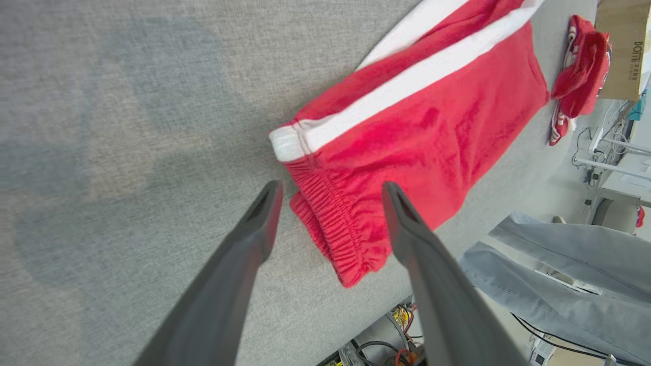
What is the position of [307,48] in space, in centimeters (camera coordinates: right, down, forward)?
(-1.0, -7.8, 15.1)

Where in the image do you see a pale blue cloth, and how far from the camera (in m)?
(558, 288), 0.611 m

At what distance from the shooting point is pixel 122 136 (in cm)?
11.4

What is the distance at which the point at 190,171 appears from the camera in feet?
0.438

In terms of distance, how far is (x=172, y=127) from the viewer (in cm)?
12.4

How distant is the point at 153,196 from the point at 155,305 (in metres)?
0.068

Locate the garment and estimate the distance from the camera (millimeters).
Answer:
(433,131), 203 millimeters

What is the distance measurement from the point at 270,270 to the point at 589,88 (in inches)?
19.30

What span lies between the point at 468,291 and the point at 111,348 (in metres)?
0.190

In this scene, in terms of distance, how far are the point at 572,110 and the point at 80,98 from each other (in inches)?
21.79

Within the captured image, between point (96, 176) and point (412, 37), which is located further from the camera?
point (412, 37)

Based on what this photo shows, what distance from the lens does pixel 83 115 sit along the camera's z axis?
0.105 metres

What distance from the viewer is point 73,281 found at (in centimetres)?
11.8

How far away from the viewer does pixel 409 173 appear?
198 millimetres

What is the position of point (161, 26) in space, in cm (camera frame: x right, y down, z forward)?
(-7.6, -6.9, 11.2)

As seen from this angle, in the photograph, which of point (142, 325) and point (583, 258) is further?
point (583, 258)

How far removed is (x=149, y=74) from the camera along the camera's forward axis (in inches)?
4.50

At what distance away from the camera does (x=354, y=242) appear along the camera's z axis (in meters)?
0.165

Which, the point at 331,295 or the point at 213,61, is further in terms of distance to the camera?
the point at 331,295

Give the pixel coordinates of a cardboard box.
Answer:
(620, 50)
